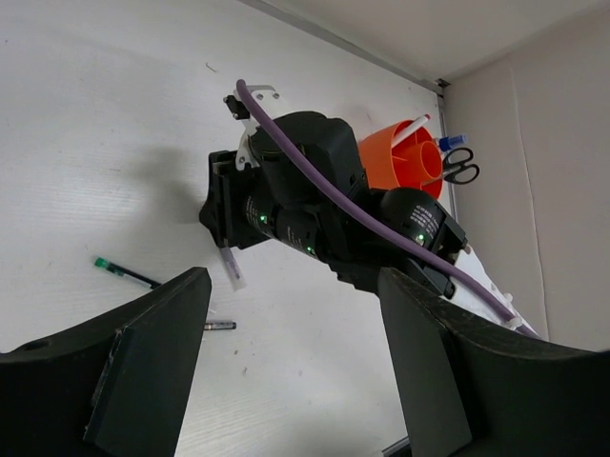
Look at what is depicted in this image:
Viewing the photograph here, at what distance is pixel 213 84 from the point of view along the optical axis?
0.491 m

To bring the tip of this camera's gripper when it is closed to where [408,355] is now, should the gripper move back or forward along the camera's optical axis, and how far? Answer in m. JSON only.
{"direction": "back", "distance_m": 0.044}

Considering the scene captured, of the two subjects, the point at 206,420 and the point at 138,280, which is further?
the point at 206,420

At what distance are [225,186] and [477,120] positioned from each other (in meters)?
0.748

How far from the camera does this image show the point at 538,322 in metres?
0.777

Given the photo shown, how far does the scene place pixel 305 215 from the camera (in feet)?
0.970

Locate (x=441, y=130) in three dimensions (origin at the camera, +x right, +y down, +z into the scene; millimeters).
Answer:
(329, -253, 912)

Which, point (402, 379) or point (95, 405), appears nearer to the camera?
point (95, 405)

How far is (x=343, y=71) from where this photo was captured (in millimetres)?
667

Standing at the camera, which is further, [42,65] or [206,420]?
[206,420]

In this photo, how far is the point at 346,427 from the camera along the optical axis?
0.562m

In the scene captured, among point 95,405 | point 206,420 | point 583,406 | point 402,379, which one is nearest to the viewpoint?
point 583,406

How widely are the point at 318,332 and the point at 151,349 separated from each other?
0.474m

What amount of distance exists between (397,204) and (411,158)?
13.37 inches

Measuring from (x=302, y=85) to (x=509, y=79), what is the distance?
0.524 metres

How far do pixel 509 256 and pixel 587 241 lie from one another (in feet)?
0.484

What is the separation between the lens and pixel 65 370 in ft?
0.199

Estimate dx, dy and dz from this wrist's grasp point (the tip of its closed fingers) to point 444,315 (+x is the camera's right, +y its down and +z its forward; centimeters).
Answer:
(4.0, 0.4, -5.7)

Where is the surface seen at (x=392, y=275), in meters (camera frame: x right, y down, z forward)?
(0.029, 0.014, 0.129)

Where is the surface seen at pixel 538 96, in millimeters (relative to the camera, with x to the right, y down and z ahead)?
(488, -291, 782)

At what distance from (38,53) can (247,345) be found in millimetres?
387

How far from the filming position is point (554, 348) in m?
0.067

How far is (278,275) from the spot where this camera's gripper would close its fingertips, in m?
0.371

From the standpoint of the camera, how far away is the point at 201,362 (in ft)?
1.412

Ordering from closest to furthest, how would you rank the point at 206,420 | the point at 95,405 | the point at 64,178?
1. the point at 95,405
2. the point at 64,178
3. the point at 206,420

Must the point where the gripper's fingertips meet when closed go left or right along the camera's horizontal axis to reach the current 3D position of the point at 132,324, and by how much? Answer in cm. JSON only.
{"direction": "left", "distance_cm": 3.6}

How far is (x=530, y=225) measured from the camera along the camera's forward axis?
31.15 inches
